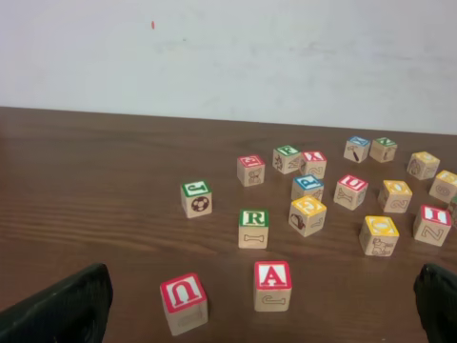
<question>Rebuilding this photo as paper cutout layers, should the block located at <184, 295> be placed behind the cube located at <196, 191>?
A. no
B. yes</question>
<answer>A</answer>
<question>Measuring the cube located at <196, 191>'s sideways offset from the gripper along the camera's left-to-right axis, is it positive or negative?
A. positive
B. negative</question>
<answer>B</answer>
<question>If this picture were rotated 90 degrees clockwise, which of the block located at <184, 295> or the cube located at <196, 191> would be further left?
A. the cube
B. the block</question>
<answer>B</answer>
